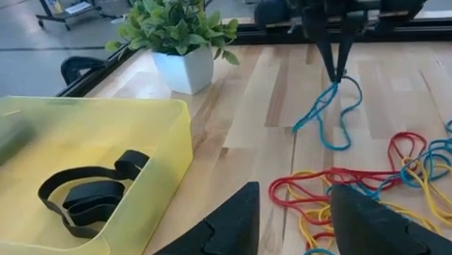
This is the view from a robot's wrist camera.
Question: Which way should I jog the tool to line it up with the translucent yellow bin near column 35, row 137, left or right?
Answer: Left

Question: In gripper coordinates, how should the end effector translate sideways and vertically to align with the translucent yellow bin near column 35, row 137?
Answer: Left 0.317 metres, down 0.074 metres

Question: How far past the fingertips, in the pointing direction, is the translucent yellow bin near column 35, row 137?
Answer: 0.275 metres

